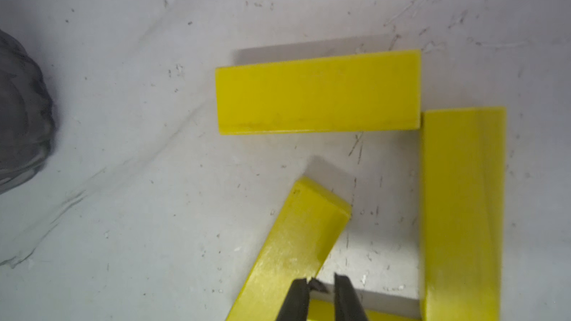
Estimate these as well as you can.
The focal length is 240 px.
What's the depth to the slanted yellow block @ (x=295, y=252)? Roughly is fine. Spell it out.
=> eleven centimetres
what length is the crosswise yellow block @ (x=318, y=92)
Roughly is fine. Spell it out.
=> nine centimetres
Say which is more distant from the camera: the marble table @ (x=128, y=185) or the crosswise yellow block @ (x=318, y=92).
=> the marble table
The lengthwise yellow block @ (x=463, y=222) — depth? Roughly is fine. Spell it out.
=> ten centimetres
